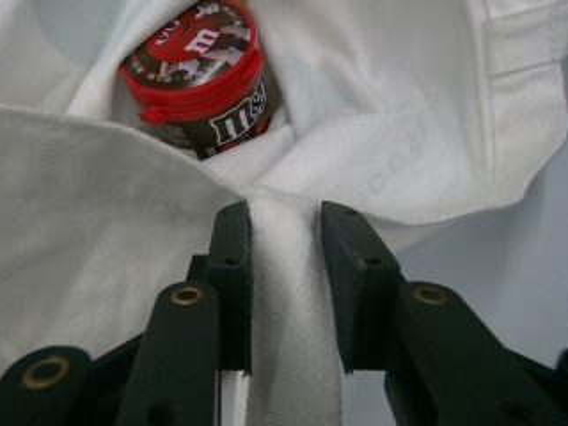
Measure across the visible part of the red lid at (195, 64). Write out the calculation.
Actual span ≈ 6.1 cm
Endpoints: (140, 104), (252, 25)
Span in pixels = √((252 - 140)² + (104 - 25)²) = 137 px
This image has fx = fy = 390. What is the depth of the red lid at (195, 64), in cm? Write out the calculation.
Distance from the camera = focal length × actual span / span in pixels = 390 × 6.1 / 137 = 17.4 cm
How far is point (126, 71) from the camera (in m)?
0.170
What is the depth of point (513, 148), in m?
0.157
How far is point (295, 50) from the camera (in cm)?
20.7
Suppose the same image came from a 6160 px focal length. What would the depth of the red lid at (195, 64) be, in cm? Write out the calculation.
Distance from the camera = focal length × actual span / span in pixels = 6160 × 6.1 / 137 = 274.3 cm
